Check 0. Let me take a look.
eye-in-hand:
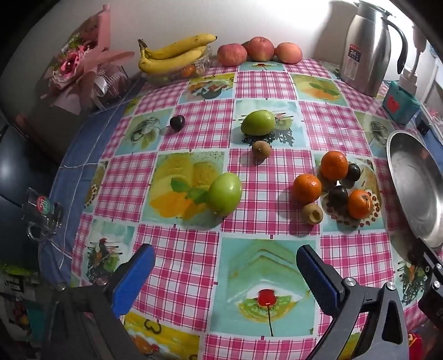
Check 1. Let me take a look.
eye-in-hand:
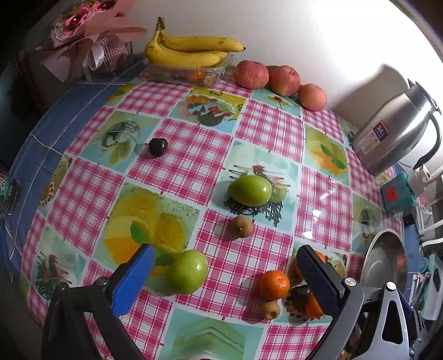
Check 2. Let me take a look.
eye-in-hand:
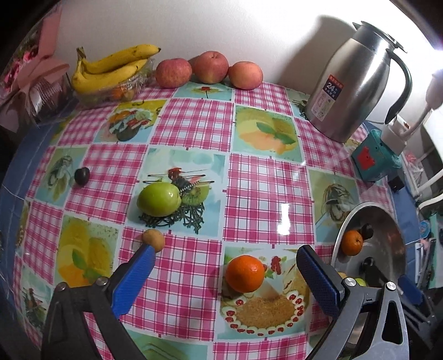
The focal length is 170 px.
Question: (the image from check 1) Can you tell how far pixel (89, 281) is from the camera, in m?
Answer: 0.145 meters

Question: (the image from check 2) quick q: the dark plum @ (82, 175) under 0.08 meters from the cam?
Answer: no

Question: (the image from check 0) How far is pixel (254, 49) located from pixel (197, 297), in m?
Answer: 0.527 meters

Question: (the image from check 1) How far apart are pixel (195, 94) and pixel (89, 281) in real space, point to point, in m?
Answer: 0.363 meters

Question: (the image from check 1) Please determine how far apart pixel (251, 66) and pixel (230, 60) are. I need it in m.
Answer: 0.059 meters

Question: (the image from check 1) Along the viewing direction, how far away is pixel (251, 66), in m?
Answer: 0.279 meters

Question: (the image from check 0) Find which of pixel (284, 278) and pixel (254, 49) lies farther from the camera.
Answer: pixel (254, 49)

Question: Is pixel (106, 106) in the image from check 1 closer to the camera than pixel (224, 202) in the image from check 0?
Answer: no

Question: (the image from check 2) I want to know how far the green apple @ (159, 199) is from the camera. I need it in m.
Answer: 0.167 meters

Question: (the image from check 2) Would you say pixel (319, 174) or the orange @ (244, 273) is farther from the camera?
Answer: pixel (319, 174)

